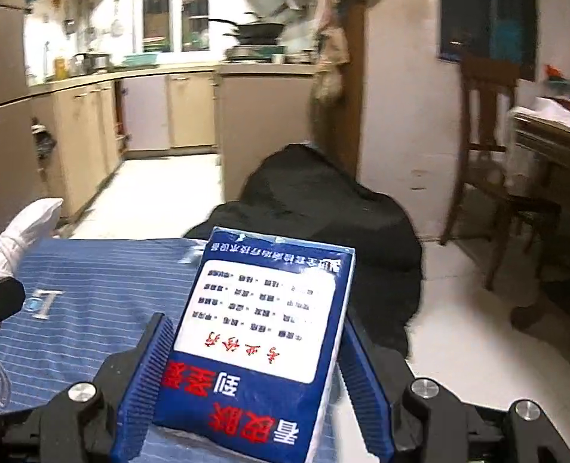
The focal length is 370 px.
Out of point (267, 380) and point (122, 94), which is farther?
point (122, 94)

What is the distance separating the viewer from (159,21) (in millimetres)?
2973

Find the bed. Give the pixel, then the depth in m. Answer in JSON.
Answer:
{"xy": [108, 315], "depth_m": 0.398}

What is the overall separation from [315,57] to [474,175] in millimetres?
973

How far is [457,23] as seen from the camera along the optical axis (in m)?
1.335

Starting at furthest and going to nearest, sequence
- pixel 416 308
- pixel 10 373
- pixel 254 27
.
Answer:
pixel 254 27
pixel 416 308
pixel 10 373

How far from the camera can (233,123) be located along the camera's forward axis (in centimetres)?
161.5

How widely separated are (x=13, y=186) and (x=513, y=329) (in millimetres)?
1834

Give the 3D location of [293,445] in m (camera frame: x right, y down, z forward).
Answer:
(0.003, 0.056, 0.084)

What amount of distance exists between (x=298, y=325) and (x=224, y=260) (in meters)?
0.032

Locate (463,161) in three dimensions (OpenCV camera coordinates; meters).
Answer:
(0.825, -0.320, 1.524)

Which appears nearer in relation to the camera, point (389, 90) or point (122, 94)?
point (389, 90)

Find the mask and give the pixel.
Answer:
(11, 244)

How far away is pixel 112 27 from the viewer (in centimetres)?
277.9

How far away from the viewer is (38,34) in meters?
1.968

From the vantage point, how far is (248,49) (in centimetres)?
195.7

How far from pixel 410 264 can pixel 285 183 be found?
0.560 meters

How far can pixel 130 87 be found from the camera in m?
2.720

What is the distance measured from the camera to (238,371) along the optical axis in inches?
3.70
